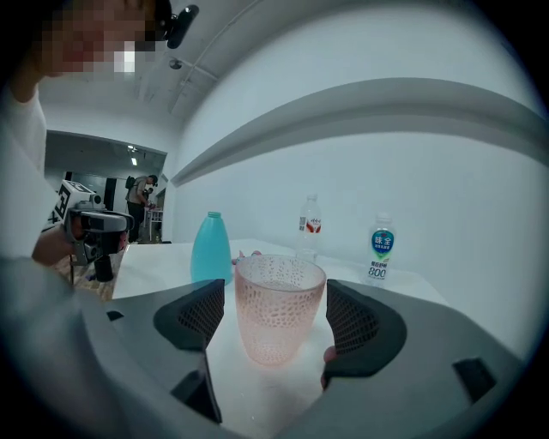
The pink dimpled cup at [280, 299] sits 66 millimetres from the camera.
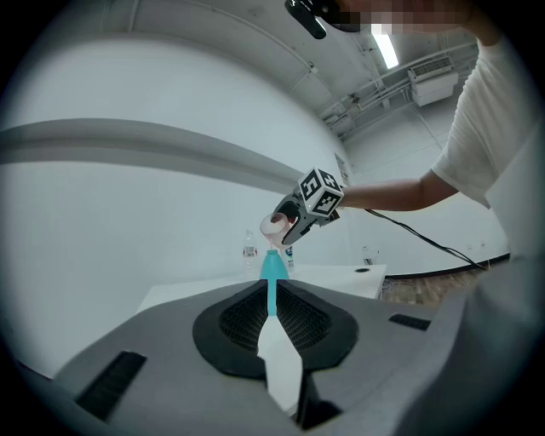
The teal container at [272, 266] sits 269 millimetres from the camera.
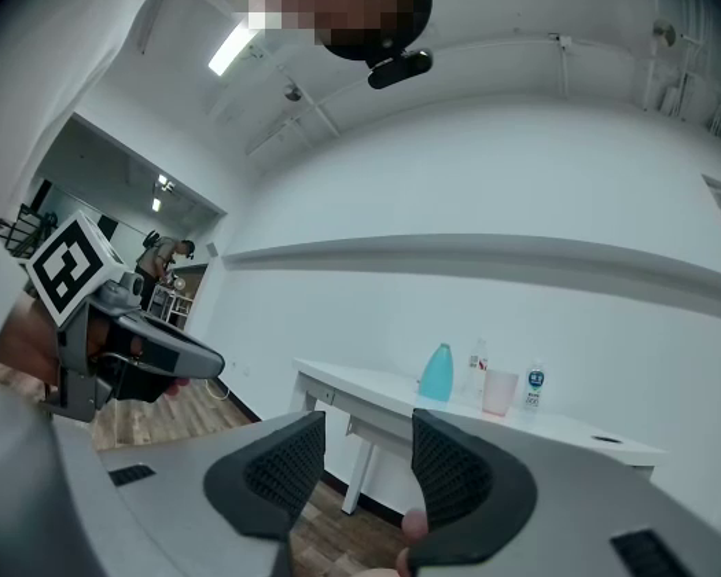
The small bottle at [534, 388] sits 480 millimetres from the camera.
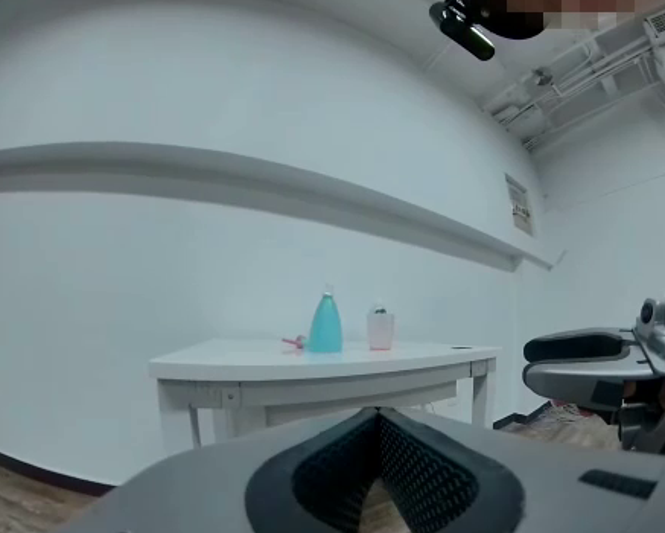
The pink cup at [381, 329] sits 569 millimetres from the camera.
